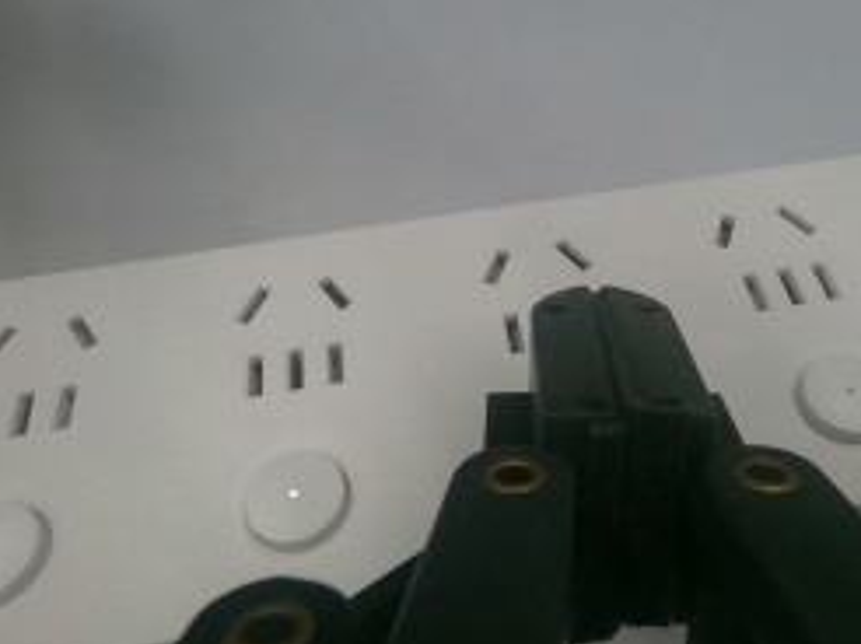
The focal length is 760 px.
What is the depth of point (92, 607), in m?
0.102
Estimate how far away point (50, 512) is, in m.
0.109
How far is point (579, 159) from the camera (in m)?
0.196
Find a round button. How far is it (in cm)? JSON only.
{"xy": [295, 505], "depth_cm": 10.8}
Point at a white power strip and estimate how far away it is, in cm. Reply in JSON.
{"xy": [131, 435], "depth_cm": 11.7}
